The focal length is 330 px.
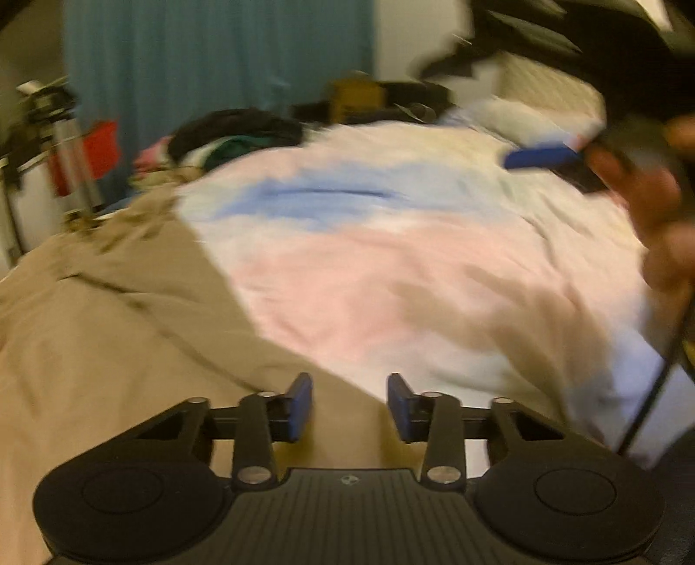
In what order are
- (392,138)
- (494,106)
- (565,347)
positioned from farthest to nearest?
1. (494,106)
2. (392,138)
3. (565,347)

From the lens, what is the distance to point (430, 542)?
0.141ft

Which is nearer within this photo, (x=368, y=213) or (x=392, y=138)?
(x=368, y=213)

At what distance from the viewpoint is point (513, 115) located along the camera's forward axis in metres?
0.82

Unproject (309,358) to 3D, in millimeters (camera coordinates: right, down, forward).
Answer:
(-33, 49, 255)

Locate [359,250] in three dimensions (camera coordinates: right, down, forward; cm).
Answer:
(0.9, -5.5, 36.9)

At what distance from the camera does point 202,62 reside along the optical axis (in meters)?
1.15

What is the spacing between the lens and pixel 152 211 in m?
0.42

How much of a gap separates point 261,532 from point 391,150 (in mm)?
710

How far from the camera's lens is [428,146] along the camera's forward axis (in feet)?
2.23

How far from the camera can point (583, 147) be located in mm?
151

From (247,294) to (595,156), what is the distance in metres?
0.32

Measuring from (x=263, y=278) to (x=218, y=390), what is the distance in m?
0.15

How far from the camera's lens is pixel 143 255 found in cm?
35.1

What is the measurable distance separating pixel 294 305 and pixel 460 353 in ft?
0.51

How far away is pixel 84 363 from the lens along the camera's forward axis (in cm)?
21.9

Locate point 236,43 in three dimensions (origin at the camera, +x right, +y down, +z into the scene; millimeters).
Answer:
(-588, -1300, 1185)

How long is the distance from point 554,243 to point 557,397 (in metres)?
0.26

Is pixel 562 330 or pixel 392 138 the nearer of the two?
pixel 562 330

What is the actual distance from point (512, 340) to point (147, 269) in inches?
15.66

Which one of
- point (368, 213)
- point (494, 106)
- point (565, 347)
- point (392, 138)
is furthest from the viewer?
point (494, 106)

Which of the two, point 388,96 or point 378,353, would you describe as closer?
point 378,353

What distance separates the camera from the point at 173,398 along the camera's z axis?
0.671 feet
